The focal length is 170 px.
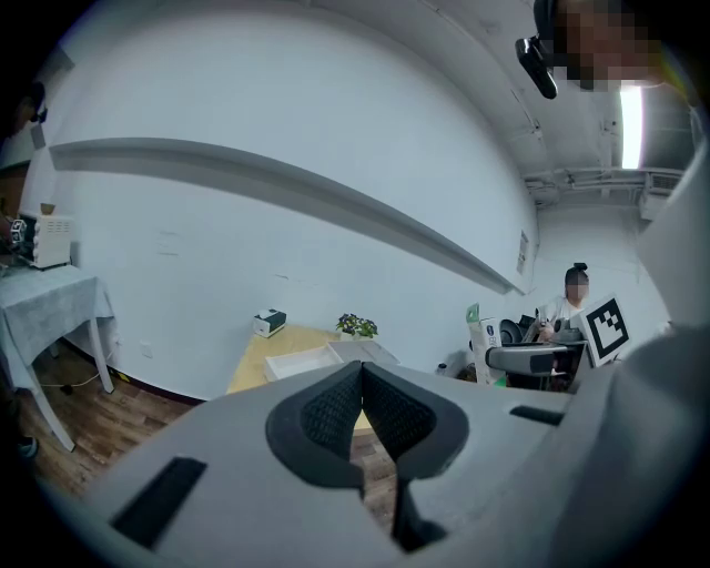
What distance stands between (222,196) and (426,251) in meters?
1.282

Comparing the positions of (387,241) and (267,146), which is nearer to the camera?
(267,146)

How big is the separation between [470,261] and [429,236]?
605mm

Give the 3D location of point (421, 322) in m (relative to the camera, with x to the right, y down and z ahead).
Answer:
(0.510, 0.323, 1.257)

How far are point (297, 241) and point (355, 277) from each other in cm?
37.9

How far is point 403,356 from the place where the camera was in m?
1.246

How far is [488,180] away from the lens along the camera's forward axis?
1177mm

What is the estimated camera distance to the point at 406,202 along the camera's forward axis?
846mm

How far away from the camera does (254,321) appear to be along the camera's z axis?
2.076 feet

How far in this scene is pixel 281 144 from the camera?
560 millimetres

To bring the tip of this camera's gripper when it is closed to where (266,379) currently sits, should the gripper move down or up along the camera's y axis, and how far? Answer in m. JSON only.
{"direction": "down", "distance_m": 0.237}

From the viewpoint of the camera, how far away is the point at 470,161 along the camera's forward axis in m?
1.041

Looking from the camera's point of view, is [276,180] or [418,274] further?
[418,274]

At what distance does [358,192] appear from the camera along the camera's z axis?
0.745 m

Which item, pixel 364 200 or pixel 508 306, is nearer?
pixel 364 200

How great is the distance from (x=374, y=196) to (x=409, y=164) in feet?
1.107

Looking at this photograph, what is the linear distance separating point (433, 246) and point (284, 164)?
107.9 cm

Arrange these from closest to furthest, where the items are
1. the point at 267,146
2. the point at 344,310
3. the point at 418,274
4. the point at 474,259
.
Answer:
the point at 267,146
the point at 344,310
the point at 418,274
the point at 474,259

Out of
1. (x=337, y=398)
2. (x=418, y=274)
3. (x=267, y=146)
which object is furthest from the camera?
(x=418, y=274)

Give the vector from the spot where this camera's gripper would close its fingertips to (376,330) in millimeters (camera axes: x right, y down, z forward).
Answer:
(95, 196, 728)

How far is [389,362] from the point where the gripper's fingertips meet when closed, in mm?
558

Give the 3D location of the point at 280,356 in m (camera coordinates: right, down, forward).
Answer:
(-0.237, 0.234, 0.469)

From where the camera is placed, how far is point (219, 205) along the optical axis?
0.630 metres

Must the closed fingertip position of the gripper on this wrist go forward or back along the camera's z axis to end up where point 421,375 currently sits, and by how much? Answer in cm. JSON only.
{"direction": "back", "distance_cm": 2.9}

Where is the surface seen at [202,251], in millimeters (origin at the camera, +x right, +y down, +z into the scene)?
(-743, -147, 634)

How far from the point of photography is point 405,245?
3.519 ft

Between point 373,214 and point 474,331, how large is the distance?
0.884m
